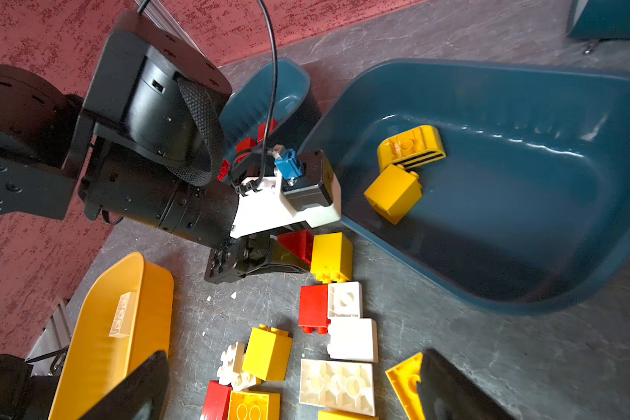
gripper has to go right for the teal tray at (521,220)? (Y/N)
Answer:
Y
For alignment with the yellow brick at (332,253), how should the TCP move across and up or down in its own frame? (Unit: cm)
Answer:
Right 4.5 centimeters, down 5.3 centimeters.
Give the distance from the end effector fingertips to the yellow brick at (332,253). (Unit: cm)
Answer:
Roughly 16.5 centimeters.
